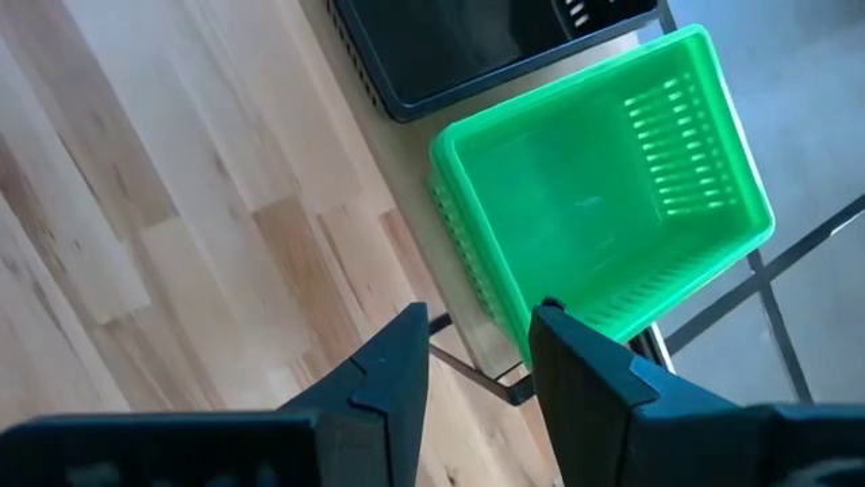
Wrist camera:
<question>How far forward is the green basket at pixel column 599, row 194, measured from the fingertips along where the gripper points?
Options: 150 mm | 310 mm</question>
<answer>150 mm</answer>
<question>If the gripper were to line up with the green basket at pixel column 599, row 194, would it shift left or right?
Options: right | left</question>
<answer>right</answer>
